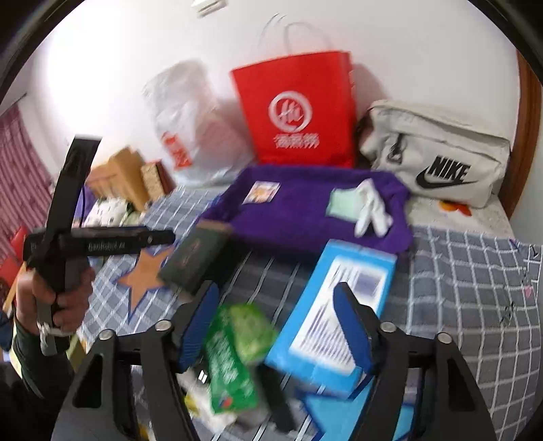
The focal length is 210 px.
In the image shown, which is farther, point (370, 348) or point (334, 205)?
point (334, 205)

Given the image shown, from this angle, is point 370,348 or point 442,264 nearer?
point 370,348

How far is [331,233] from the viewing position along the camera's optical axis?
1.070 ft

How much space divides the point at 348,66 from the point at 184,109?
0.345 metres

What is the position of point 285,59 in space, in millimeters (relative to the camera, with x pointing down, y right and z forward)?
(-311, 17, 284)

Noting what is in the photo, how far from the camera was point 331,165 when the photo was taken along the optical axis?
0.413 m

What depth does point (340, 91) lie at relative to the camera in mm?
295

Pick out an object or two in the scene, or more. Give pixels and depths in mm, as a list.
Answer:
- green packet [234,353]: 184 mm
- blue box [318,317]: 188 mm

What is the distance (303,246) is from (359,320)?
206mm

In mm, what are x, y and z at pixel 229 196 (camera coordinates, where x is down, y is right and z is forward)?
(-70, -95, 418)

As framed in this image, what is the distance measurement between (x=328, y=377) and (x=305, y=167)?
0.382 meters

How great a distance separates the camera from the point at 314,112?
0.346 meters

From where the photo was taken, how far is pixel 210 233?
0.303 meters

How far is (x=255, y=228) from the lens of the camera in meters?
0.371

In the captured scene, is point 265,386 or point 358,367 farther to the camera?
point 265,386

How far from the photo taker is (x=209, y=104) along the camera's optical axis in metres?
0.390

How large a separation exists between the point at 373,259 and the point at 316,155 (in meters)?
0.274

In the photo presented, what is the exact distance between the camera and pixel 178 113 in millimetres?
363
